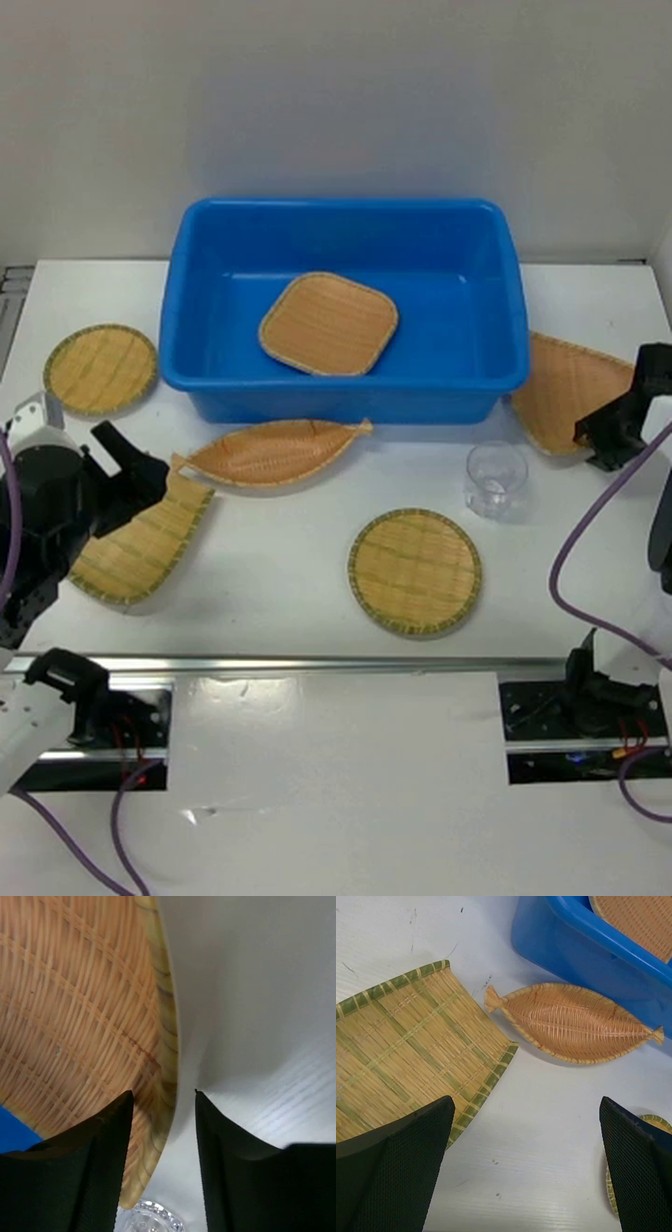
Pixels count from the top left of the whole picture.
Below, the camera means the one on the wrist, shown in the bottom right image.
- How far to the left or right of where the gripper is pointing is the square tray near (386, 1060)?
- Left 14.8 cm.
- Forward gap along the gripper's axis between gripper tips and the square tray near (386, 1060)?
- 10.5 cm.
